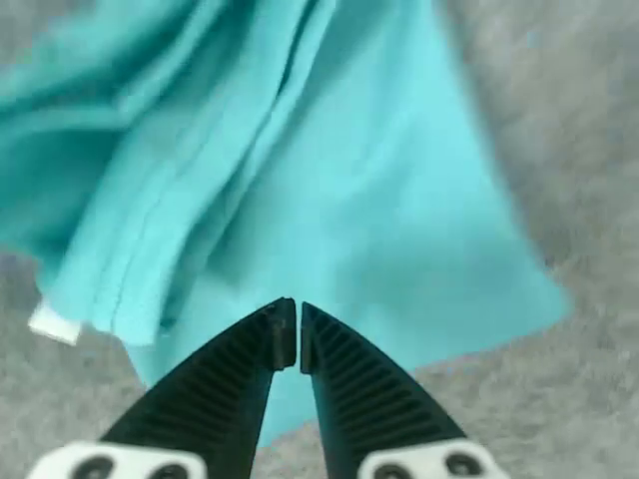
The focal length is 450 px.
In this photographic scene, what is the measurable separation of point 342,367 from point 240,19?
10.9cm

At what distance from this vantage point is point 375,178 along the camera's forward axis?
0.160m

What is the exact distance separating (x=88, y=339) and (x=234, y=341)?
10.9cm

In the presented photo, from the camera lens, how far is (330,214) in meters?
0.165

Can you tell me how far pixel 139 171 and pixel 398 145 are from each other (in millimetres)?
87

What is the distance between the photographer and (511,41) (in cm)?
14.6

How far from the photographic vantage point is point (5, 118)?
144mm

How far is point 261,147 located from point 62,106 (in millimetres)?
65

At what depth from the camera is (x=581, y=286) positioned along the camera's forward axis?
179 millimetres

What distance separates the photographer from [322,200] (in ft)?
0.534

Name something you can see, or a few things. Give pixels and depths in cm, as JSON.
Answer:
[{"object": "teal shirt", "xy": [328, 180], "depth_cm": 16.0}]

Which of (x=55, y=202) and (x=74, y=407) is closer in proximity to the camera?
(x=55, y=202)

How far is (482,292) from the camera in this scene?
17.9cm

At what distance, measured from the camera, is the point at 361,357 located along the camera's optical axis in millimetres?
107

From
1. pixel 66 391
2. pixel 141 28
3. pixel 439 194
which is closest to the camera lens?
pixel 141 28

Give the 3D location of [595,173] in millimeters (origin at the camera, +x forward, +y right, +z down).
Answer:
(162, 95, -24)

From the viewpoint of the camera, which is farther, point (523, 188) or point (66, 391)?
point (66, 391)

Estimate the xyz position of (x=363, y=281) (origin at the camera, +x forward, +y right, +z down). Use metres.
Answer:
(0.176, 0.014, 0.016)
